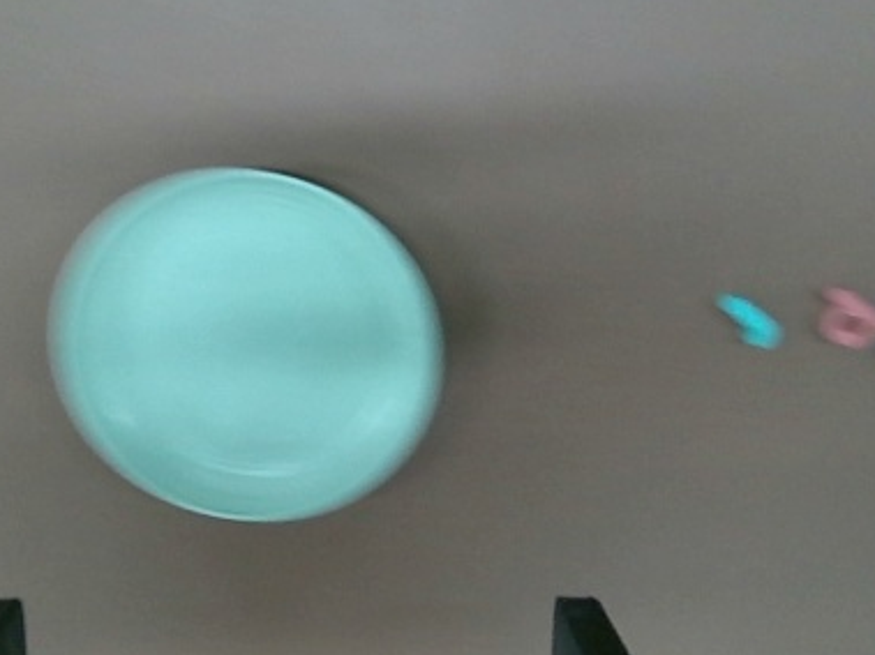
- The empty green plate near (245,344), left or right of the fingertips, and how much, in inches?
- Roughly 1.8 in to the left for the empty green plate near (245,344).
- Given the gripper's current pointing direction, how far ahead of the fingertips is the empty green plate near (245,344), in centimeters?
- That'd be 32.2 cm.
